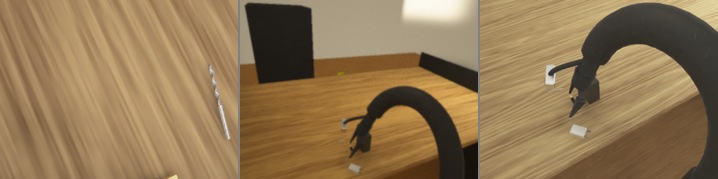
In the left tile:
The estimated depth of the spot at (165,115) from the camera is 16.2 cm.
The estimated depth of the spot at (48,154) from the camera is 15.0 cm.
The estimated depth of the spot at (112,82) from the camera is 16.3 cm.
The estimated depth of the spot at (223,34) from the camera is 17.7 cm.
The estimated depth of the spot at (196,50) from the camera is 17.3 cm.
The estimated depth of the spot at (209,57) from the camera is 17.3 cm.
